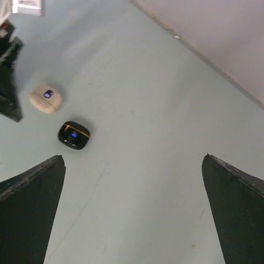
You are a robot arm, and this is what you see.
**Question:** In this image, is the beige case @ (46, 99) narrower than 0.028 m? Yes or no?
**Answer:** no

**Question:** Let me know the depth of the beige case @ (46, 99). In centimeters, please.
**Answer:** 44

